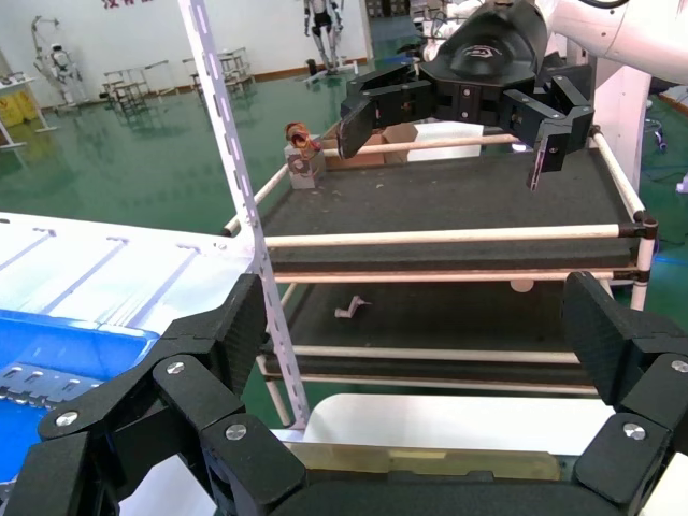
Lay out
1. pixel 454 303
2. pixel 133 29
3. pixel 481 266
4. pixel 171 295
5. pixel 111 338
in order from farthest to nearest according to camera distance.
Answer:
pixel 133 29 → pixel 454 303 → pixel 481 266 → pixel 171 295 → pixel 111 338

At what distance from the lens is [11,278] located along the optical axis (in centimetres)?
67.1

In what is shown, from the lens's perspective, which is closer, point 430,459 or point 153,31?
point 430,459

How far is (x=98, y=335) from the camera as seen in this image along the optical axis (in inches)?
17.84

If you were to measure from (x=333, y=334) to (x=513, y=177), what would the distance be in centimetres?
77.7

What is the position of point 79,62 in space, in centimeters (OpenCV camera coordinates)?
(-342.7, -254.2, 639.9)

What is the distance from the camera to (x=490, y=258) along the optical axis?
3.674ft

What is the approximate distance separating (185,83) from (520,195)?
612.1cm

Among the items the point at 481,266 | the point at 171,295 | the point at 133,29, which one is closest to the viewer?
the point at 171,295

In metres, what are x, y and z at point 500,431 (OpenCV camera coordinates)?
(0.249, 0.276, 0.720)

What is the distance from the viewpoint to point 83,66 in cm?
641.7

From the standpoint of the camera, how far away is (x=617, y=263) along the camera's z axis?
1.011m

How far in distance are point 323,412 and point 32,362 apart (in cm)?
45.6

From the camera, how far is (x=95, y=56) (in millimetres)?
6345

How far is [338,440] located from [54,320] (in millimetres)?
466

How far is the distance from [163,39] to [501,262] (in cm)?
636.8

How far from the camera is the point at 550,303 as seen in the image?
1.556 m

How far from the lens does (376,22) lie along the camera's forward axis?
6.278 metres

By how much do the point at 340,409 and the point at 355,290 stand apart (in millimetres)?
956

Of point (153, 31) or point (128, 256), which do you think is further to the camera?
point (153, 31)

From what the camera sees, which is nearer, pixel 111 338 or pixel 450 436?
pixel 111 338

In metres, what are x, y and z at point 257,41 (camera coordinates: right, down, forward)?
(-1.119, -2.847, 6.274)

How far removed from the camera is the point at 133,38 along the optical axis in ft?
20.324
